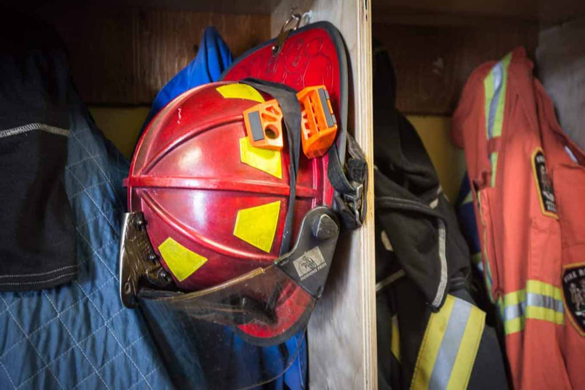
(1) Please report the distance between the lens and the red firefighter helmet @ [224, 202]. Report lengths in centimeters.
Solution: The camera is 54.3 centimeters from the red firefighter helmet @ [224, 202].
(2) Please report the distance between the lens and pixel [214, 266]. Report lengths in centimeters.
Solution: The camera is 55.9 centimeters from pixel [214, 266].
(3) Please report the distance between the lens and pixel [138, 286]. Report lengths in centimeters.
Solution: The camera is 58.9 centimeters from pixel [138, 286].
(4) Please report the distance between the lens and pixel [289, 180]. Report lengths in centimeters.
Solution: The camera is 56.8 centimeters from pixel [289, 180].
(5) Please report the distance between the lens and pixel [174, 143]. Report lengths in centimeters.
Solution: The camera is 55.4 centimeters from pixel [174, 143].
